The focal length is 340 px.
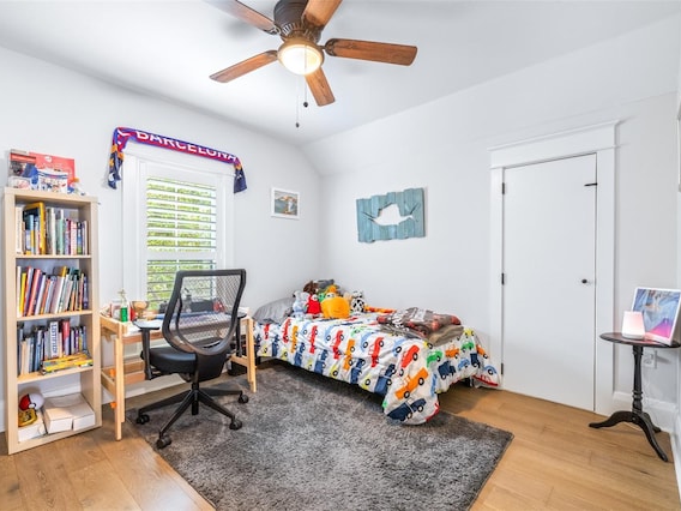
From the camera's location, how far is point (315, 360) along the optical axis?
305cm

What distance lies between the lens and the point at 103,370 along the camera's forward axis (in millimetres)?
2653

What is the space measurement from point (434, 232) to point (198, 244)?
2.41m

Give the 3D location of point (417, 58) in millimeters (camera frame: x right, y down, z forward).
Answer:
(566, -1435, 2434)

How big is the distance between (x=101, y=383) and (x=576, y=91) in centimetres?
416

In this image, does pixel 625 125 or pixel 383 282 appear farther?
pixel 383 282

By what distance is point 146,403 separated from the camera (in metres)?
2.82

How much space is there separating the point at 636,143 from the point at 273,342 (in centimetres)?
347

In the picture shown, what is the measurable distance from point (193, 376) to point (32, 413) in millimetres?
1043

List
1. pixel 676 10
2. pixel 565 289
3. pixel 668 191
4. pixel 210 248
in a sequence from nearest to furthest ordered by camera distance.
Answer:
1. pixel 676 10
2. pixel 668 191
3. pixel 565 289
4. pixel 210 248

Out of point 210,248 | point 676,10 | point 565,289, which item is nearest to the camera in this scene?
point 676,10

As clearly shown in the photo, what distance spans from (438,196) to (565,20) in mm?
1715

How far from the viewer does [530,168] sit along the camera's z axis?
2.86m

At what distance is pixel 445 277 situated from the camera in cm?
342

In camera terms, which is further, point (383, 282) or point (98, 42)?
point (383, 282)

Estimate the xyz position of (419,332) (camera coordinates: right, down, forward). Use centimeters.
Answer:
(64, 63, 271)

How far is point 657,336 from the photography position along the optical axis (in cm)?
207

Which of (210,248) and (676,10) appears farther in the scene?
(210,248)

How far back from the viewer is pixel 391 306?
3.89m

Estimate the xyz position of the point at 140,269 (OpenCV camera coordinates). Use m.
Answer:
(-1.76, 0.12, 3.05)

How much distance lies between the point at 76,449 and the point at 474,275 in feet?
10.7

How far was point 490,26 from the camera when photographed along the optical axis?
2.08 meters

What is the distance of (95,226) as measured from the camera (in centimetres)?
243
